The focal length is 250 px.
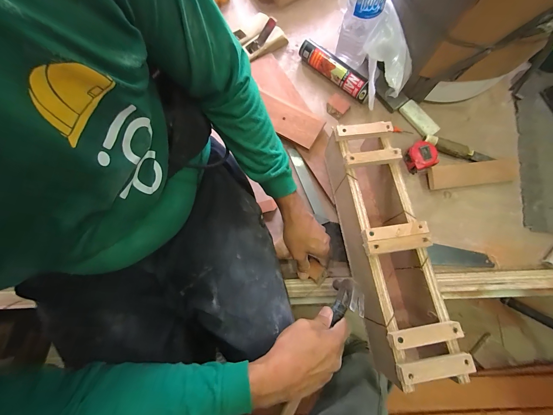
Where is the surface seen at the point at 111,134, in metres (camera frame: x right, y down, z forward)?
(-0.150, -0.067, 0.225)

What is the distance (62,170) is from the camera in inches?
7.99

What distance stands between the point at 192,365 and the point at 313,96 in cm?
61.9

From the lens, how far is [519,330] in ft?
2.77

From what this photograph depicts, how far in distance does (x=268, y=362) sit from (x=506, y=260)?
0.57 meters

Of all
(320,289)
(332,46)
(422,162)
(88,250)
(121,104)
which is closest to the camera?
(121,104)

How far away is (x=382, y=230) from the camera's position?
0.40 m

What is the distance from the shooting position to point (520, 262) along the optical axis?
544 mm

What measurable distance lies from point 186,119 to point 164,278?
26.0cm

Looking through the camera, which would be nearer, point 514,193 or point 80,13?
point 80,13

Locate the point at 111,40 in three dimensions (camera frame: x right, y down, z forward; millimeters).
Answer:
(-124, -126, 186)

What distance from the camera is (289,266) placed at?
0.56m

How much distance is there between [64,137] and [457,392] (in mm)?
1110

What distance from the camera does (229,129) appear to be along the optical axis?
384 mm

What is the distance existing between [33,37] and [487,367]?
1214 mm

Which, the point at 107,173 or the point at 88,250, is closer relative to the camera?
the point at 107,173

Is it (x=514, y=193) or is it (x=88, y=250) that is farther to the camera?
(x=514, y=193)

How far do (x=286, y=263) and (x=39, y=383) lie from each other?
16.02 inches

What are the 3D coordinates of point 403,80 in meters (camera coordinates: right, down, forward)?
(0.270, -0.272, 0.528)

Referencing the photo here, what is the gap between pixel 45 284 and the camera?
0.36m

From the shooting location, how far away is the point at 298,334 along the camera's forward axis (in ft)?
1.15

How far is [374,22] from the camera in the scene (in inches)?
20.62

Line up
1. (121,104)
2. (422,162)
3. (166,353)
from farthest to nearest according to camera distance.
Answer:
(422,162) > (166,353) > (121,104)
